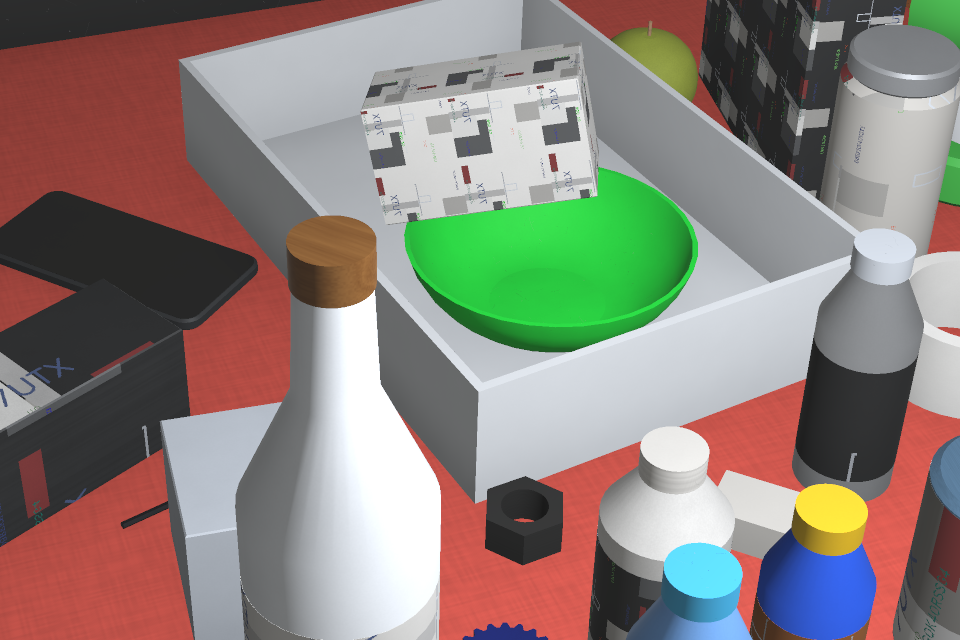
Is distance camera to the surface at column 442, row 562 smaller than 2000 millimetres?
Answer:
Yes.
Can you see whether the bottle at column 817, row 572 or the phone at column 124, row 257 is farther from the camera? Answer in a sentence.
Answer:
The phone is farther.
How far off is the bowl at column 558, row 266 from whoever took this picture, in mm? Tell me briefly.
Answer:
Estimated at 1103 millimetres.
Estimate depth: the surface at column 26, row 298. Answer in mm. Tell me briefly.
Answer:
1075 millimetres from the camera.
please estimate depth for the surface at column 436, row 170
Answer in mm. Tell me briefly.
Answer:
Looks like 1030 millimetres.
